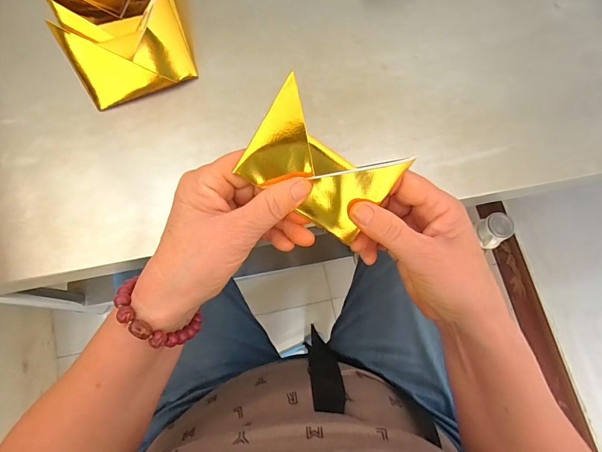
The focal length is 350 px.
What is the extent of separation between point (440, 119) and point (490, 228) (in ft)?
2.060

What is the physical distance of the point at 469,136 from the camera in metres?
0.328

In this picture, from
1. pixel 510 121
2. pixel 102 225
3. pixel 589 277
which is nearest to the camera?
pixel 102 225

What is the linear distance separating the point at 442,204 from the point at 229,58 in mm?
244

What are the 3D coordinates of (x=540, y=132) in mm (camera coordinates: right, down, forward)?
(225, -88, 331)

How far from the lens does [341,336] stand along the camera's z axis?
47.4 cm

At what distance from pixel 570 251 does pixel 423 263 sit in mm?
821

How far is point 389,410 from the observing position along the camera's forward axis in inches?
13.70

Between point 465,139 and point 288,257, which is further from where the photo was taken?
point 288,257

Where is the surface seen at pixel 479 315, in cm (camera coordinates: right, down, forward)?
(12.0, 6.1, 23.9)

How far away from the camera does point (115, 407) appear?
0.253 meters

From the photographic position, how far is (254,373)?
0.379 m

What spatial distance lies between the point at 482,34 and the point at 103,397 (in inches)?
18.19

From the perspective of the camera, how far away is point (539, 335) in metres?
0.975

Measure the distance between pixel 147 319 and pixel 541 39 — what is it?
445mm

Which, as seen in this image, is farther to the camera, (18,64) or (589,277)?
(589,277)

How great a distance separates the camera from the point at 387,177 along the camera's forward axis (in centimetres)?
25.2

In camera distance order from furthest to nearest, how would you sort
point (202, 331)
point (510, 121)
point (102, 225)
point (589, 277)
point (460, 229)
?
point (589, 277)
point (202, 331)
point (510, 121)
point (102, 225)
point (460, 229)

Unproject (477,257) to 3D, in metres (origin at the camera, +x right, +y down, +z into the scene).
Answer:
(0.117, 0.021, 0.234)

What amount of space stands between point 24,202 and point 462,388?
1.300 ft

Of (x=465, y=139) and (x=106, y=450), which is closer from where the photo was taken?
(x=106, y=450)

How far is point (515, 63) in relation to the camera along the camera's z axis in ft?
1.150

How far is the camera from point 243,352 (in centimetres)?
44.4
